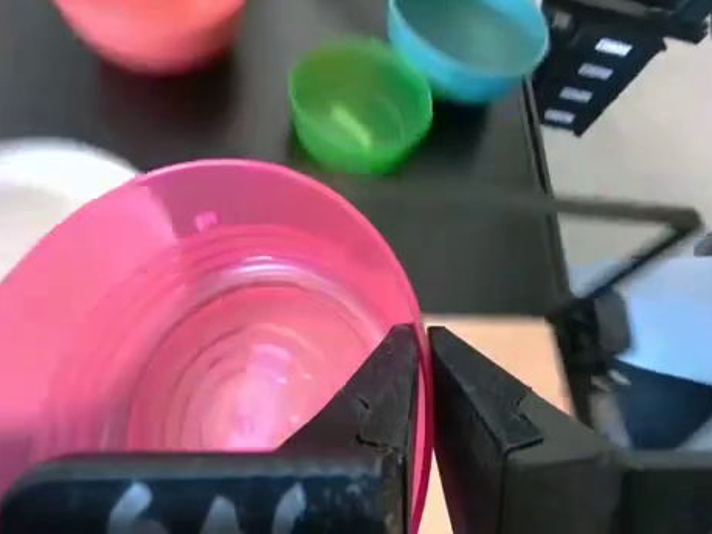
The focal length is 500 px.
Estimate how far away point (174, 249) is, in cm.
14.5
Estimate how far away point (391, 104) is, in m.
0.454
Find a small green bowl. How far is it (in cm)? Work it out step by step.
Location: (359, 92)
Edge pixels: (292, 107), (432, 107)
Span in pixels = 432 − 292 = 140 px
True span ≈ 11.6 cm
Depth = focal length × true span ÷ span in pixels = 500 × 11.6 ÷ 140 = 41.4 cm
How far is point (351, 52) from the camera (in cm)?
43.2
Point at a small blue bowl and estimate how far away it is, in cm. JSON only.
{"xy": [469, 31], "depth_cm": 49.5}
